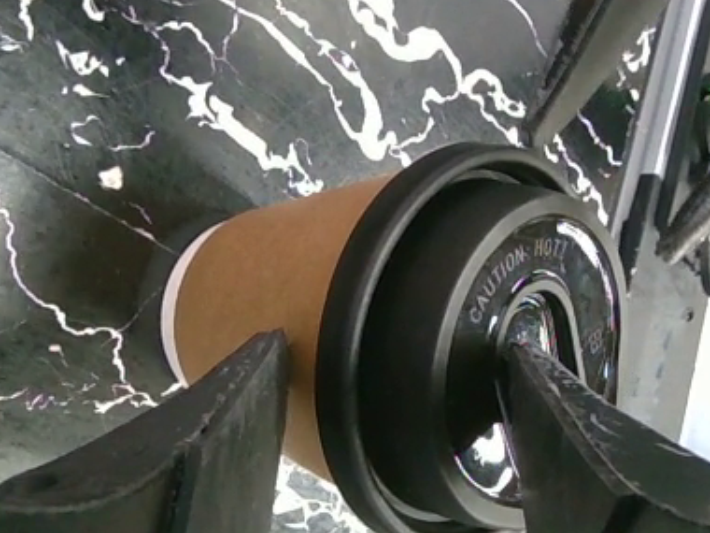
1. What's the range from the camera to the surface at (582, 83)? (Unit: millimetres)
157 millimeters
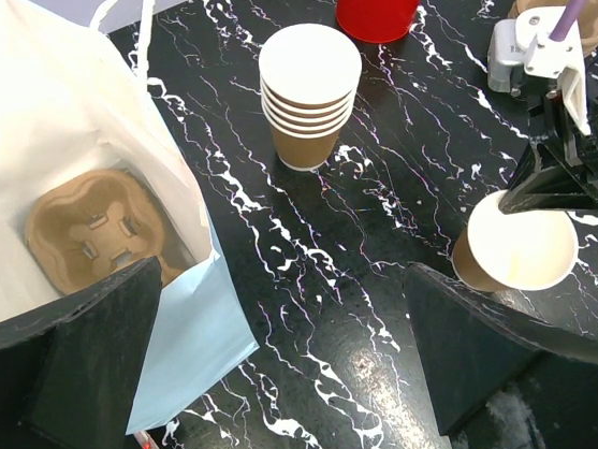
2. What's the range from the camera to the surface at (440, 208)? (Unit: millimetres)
464 millimeters
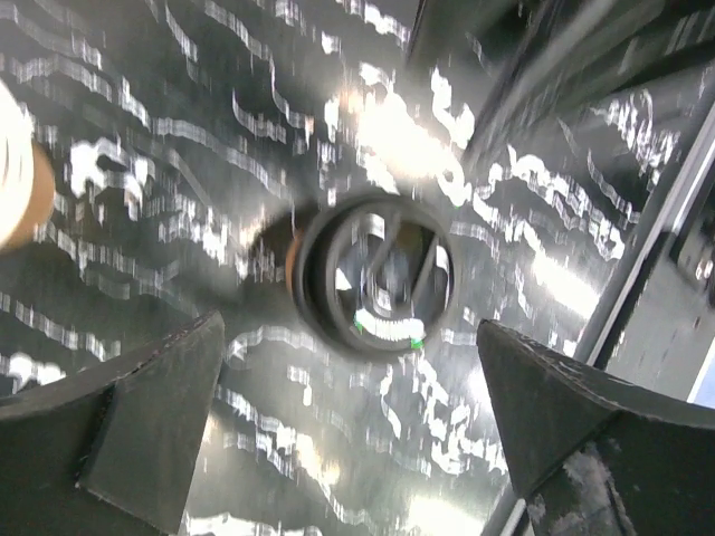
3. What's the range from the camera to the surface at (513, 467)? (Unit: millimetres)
118 millimeters
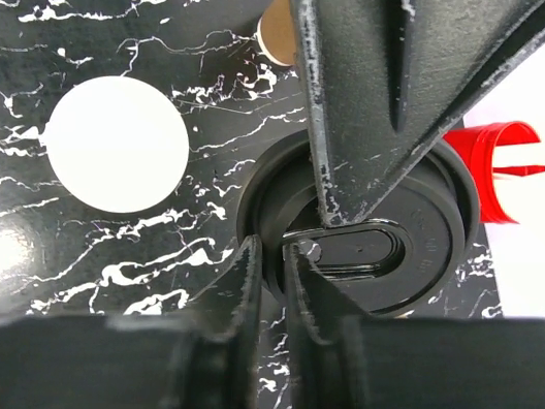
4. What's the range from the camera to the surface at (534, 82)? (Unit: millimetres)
501 millimeters
